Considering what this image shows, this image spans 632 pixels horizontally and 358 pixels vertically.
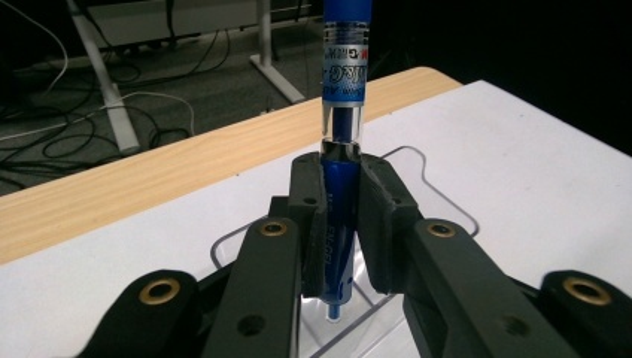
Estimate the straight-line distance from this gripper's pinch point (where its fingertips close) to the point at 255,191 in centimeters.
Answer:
19.3

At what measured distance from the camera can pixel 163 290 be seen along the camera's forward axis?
0.06 metres

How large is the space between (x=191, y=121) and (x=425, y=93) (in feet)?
3.72

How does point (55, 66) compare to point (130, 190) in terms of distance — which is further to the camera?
point (55, 66)

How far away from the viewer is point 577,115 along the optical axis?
2.210 ft

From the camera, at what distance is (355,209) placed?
11.2 cm

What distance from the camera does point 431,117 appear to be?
0.40 m

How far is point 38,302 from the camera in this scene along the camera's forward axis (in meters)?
0.21

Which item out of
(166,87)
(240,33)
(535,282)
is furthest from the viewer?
(240,33)

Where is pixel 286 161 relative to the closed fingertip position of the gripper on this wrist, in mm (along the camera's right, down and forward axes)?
(-39, -25, 212)

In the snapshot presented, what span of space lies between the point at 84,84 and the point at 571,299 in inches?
73.36

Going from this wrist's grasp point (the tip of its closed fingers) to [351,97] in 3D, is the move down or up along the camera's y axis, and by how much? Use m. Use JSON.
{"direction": "up", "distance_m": 0.033}

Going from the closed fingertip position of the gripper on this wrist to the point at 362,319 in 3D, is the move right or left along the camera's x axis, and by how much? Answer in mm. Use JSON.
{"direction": "right", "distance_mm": 22}

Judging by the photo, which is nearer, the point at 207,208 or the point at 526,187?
the point at 207,208

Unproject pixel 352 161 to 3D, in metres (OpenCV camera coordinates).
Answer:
(0.012, -0.006, 0.108)

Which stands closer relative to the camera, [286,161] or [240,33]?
[286,161]

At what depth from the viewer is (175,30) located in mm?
1471

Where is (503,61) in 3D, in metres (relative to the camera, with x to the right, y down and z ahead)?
(0.459, -0.289, 0.790)

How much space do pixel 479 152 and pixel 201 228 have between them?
0.30 meters

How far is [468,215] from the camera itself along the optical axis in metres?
0.29

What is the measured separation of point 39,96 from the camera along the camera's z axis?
1386 mm

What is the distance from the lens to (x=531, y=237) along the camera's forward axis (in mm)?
281

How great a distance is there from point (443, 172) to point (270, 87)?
1.41 m

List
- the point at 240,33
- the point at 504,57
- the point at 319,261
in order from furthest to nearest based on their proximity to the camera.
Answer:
the point at 240,33 > the point at 504,57 > the point at 319,261

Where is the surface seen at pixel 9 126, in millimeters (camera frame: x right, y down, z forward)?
(-1184, -206, 1241)

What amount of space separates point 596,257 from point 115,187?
439 millimetres

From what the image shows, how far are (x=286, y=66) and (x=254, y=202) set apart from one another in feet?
5.34
